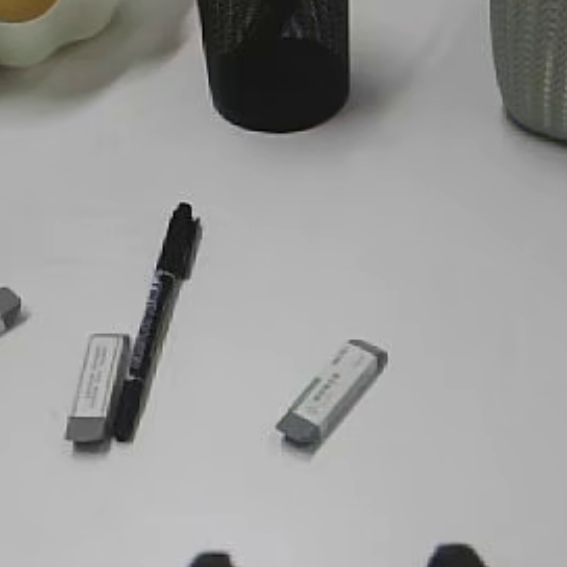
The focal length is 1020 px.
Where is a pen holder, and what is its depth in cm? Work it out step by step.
Position in the image: (272, 9)
Edges: (204, 45), (346, 42)
Span in pixels = √((346 - 204)² + (45 - 42)²) = 142 px
Actual span ≈ 7.1 cm
Depth = focal length × actual span / span in pixels = 1020 × 7.1 / 142 = 51.0 cm
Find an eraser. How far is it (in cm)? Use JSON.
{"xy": [328, 399], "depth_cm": 41.1}
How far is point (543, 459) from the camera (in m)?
0.40
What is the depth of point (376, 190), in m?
0.50
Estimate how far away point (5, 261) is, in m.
0.48
